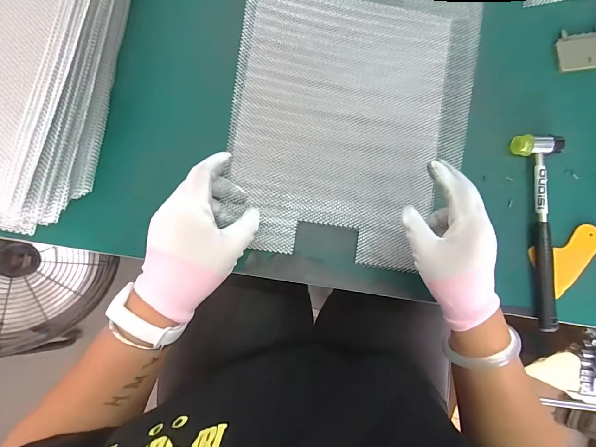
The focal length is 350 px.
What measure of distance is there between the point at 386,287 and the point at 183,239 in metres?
0.233

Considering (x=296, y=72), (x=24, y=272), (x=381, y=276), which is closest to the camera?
(x=296, y=72)

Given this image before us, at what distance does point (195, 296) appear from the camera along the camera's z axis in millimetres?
323

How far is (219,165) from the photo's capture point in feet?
1.121

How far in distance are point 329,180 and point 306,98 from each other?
0.308ft

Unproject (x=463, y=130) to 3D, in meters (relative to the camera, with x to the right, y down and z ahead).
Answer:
(0.179, -0.101, 0.359)

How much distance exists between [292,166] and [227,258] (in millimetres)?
132

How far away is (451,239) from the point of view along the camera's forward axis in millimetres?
325

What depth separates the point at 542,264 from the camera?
40.5 cm

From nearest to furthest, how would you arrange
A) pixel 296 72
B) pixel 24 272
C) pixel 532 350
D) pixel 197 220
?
1. pixel 197 220
2. pixel 296 72
3. pixel 532 350
4. pixel 24 272

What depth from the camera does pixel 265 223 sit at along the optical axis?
406 millimetres

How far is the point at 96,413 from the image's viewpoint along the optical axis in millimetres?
320

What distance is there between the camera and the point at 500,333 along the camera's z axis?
13.09 inches

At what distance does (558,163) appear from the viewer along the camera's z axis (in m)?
0.434

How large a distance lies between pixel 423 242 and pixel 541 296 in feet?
0.667

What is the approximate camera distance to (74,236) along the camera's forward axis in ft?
1.351

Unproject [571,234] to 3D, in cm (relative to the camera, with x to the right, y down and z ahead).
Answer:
(35.8, 1.5, 42.1)

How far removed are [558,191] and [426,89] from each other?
24.8 centimetres

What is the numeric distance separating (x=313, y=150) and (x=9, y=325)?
0.873 m

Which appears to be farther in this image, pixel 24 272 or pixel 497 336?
pixel 24 272

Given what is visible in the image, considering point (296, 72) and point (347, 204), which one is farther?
point (347, 204)

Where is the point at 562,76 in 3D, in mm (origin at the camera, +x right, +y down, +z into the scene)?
(358, -199, 436)

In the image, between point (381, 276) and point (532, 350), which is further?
point (532, 350)
